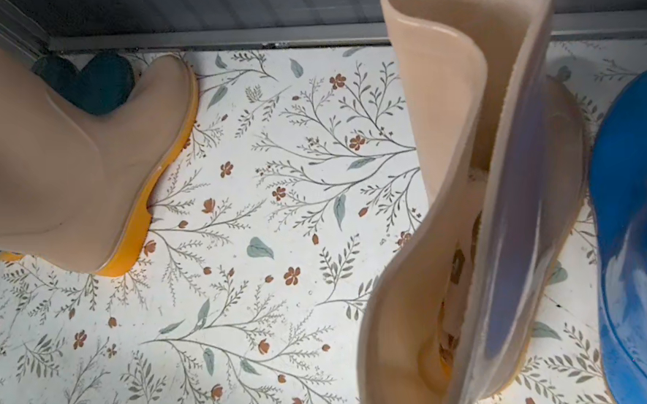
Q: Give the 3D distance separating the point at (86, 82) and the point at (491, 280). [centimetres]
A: roughly 58.7 cm
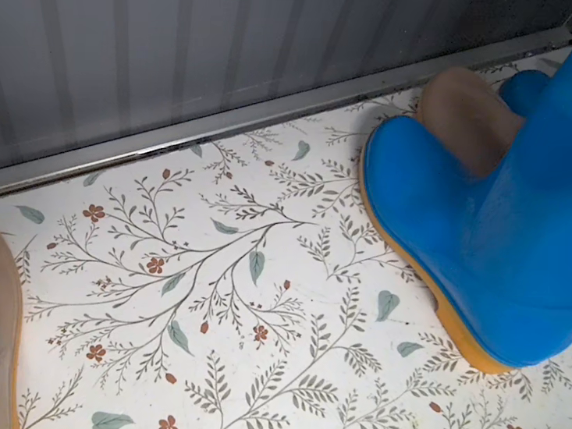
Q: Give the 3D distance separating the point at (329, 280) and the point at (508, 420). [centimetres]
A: roughly 17.4 cm
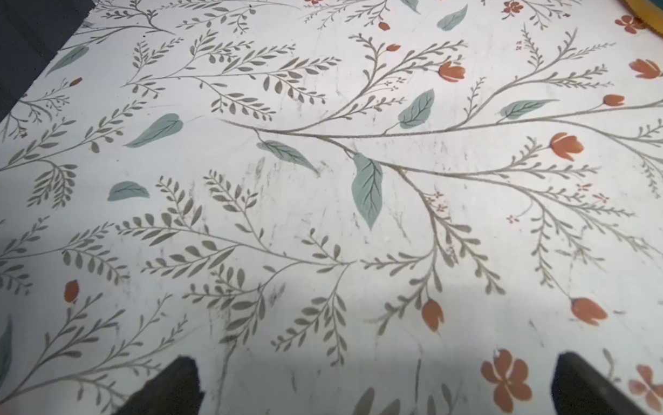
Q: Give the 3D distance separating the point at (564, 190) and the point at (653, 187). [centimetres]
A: roughly 3.8 cm
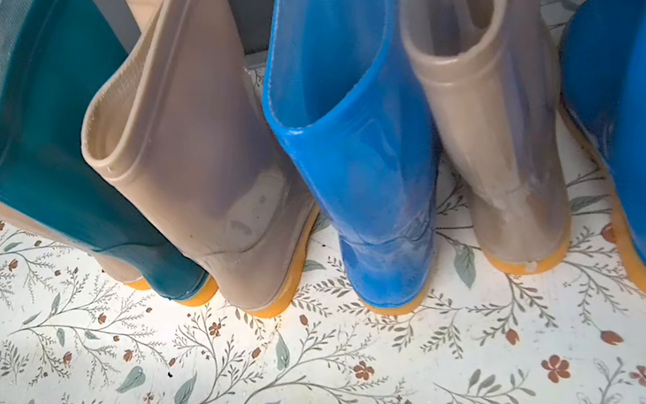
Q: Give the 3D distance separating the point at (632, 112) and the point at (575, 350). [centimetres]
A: roughly 15.1 cm
